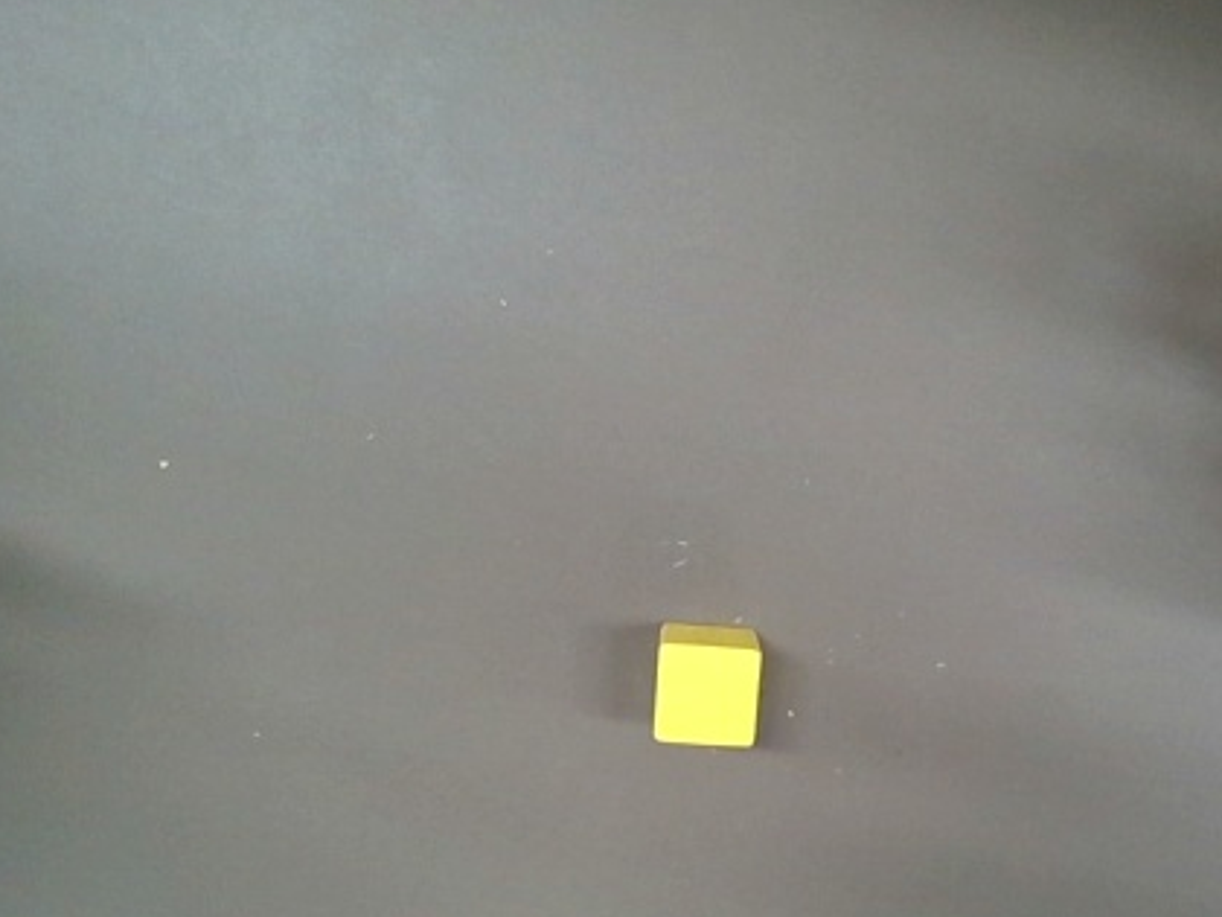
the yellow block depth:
54cm
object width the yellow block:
5cm
